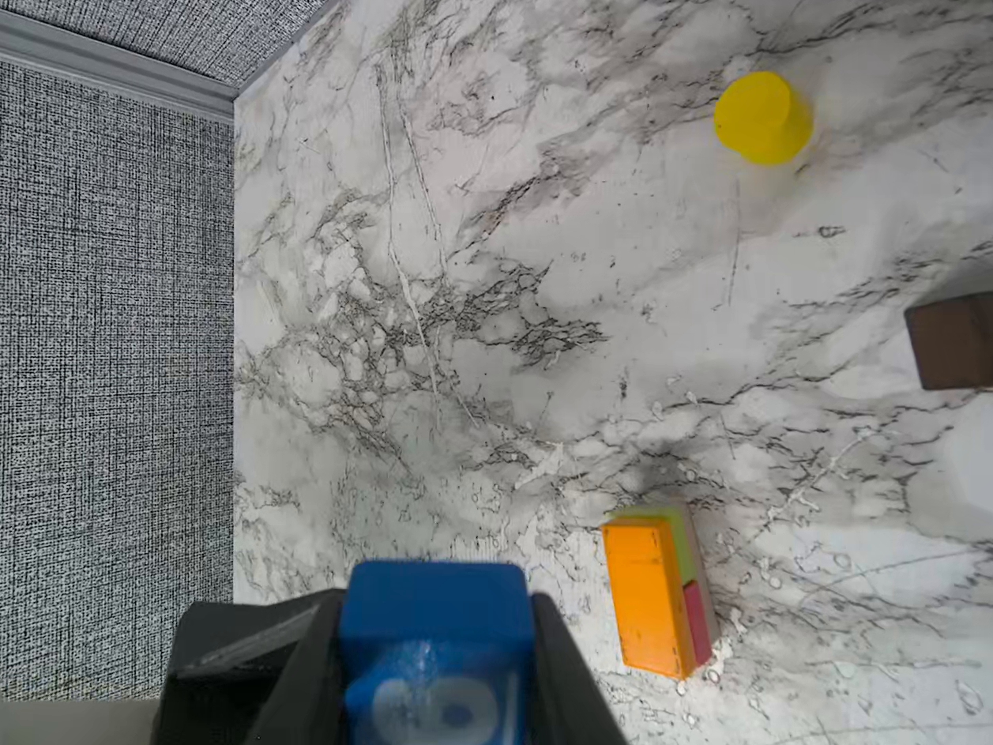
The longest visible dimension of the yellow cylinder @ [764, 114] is 41 mm.
